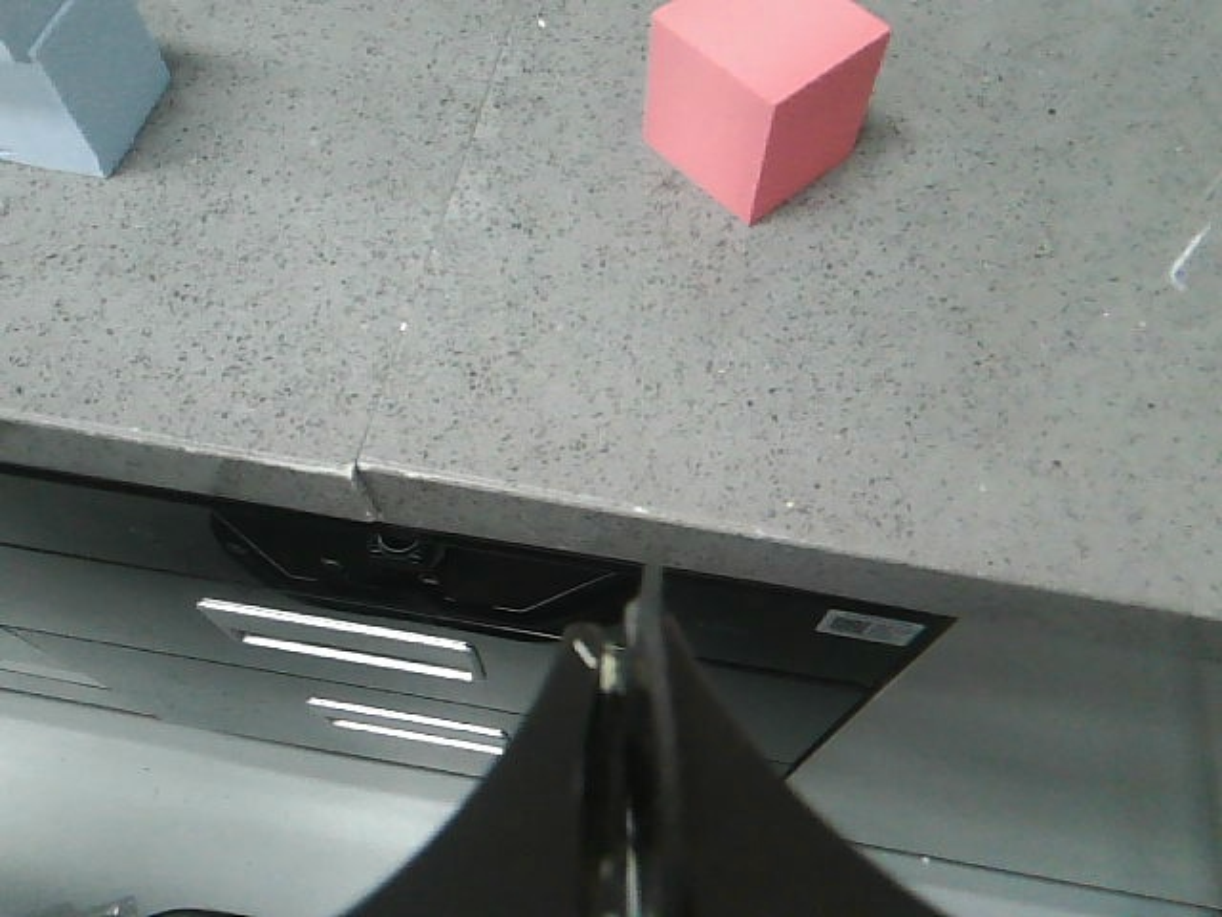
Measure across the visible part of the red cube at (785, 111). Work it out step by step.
Physical size ≈ 8.4 cm
Edge pixels: (646, 111), (865, 111)
Size in pixels = 865 - 646 = 219 px
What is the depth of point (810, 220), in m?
0.369
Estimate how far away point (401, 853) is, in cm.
105.0
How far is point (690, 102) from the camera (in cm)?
34.9
